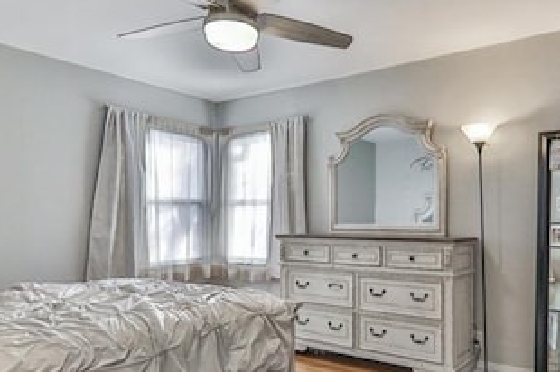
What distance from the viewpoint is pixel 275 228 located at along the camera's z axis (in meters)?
4.59

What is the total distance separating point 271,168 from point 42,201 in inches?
75.7

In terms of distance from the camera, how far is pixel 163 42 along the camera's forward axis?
364 cm

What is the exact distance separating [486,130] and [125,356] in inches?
106

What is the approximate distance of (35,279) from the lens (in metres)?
3.86

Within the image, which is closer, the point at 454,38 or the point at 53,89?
the point at 454,38

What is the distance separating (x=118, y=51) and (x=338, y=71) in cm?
176

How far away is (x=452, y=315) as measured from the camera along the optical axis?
10.3ft

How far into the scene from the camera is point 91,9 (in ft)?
10.5

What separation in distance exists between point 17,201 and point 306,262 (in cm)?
221

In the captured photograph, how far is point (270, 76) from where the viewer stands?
444 cm

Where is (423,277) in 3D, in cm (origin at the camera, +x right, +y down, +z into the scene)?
(103, 65, 327)

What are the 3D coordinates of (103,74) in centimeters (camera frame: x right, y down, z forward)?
(-146, -93, 437)

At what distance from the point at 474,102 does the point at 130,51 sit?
264cm

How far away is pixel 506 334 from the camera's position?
129 inches

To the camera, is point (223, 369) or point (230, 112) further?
point (230, 112)

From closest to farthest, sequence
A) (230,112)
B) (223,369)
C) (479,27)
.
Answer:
(223,369), (479,27), (230,112)

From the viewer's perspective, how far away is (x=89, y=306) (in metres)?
2.49

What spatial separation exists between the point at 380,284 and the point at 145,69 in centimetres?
266

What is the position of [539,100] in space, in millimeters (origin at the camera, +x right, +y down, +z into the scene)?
(1843, -604, 3226)

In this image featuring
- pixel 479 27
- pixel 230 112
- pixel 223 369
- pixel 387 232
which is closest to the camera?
pixel 223 369

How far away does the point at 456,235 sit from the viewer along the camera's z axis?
3.59 metres

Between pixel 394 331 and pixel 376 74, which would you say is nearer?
pixel 394 331
